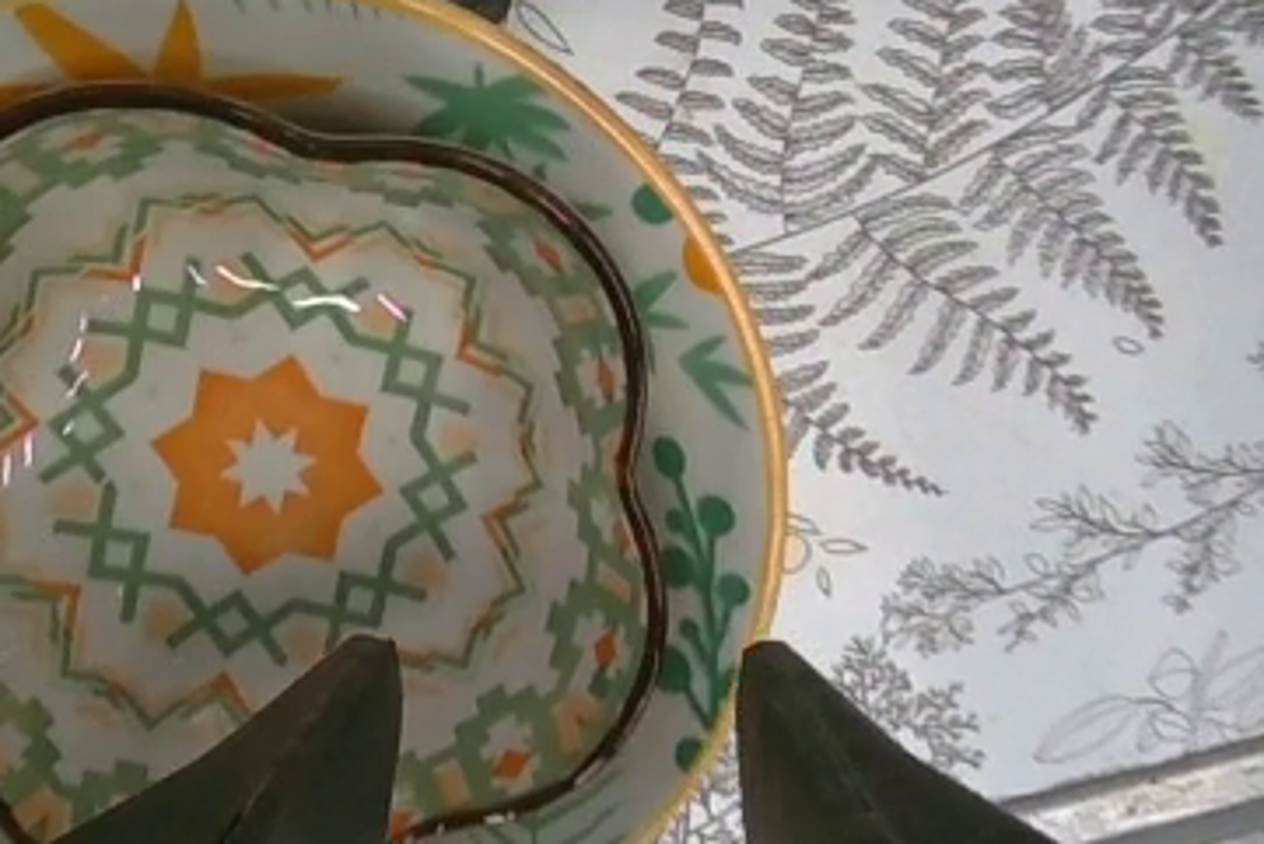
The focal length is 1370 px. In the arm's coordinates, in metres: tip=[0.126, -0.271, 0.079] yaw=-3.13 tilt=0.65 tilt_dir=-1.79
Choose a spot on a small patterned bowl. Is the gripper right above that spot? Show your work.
Small patterned bowl: at (218, 390)
Going straight down, the gripper lands at: (514, 571)
Error right in the image ≈ -0.039 m
Error up in the image ≈ 0.025 m
Image right, in the arm's axes = (cos(yaw), sin(yaw)) = (cos(-3.13), sin(-3.13)) = (-1.000, -0.012)
Image up, in the arm's axes = (-sin(yaw), cos(yaw)) = (0.012, -1.000)
Move = error right × image right + error up × image up = -0.039 × (-1.000, -0.012) + 0.025 × (0.012, -1.000) = (0.039, -0.025) m
New position = tip + move = (0.126, -0.271) + (0.039, -0.025) = (0.165, -0.296) m
Distance to move = √(0.039² + (-0.025)²) = 0.046 m
Lined up (within 0.02 m)? 0.046 ≥ 0.02, so no
